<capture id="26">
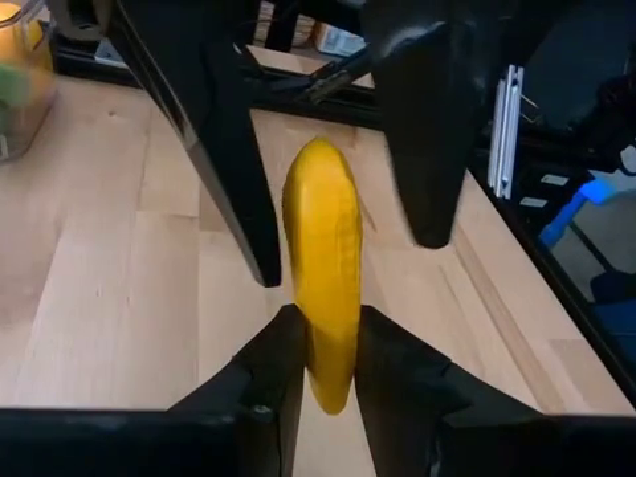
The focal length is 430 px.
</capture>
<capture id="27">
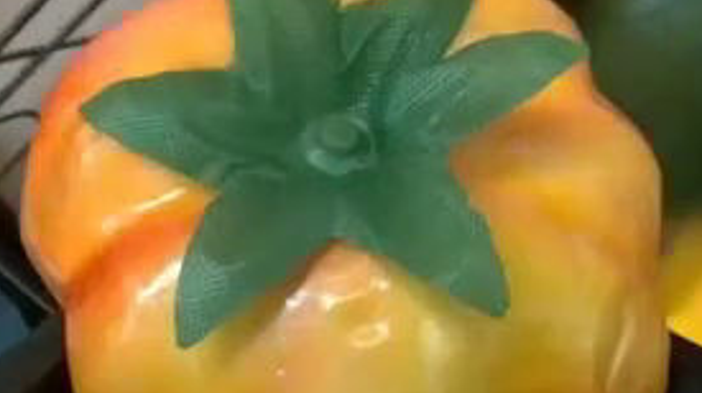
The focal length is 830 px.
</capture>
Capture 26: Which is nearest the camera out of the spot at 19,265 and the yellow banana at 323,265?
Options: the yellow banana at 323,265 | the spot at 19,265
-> the yellow banana at 323,265
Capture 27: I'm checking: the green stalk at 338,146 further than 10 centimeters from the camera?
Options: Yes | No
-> No
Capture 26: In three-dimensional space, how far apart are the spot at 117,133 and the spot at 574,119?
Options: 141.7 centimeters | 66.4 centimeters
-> 66.4 centimeters
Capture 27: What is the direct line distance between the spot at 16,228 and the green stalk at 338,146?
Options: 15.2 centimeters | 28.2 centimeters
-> 15.2 centimeters
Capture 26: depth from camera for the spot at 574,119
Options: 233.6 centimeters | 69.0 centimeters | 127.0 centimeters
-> 69.0 centimeters
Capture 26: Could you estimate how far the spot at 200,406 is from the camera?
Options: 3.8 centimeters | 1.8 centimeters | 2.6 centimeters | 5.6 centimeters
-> 5.6 centimeters
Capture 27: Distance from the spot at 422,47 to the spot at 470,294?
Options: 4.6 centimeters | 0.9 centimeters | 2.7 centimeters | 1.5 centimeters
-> 2.7 centimeters
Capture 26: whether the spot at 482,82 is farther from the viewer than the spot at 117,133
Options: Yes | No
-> No
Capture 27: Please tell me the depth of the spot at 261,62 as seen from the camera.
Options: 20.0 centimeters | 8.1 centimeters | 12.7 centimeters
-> 8.1 centimeters
